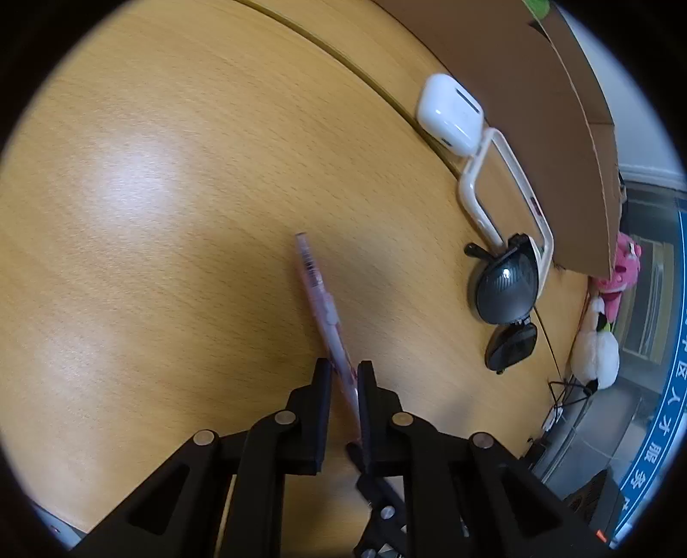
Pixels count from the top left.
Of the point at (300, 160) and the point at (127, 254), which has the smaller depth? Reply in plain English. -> The point at (127, 254) is in front.
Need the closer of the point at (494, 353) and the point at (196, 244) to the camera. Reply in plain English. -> It's the point at (196, 244).
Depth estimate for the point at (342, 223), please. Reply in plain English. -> Depth: 4.5 inches.
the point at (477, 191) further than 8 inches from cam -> no
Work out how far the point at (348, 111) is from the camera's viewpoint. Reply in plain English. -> Roughly 4.0 inches.
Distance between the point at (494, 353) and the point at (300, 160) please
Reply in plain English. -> Roughly 7.9 inches in a straight line.
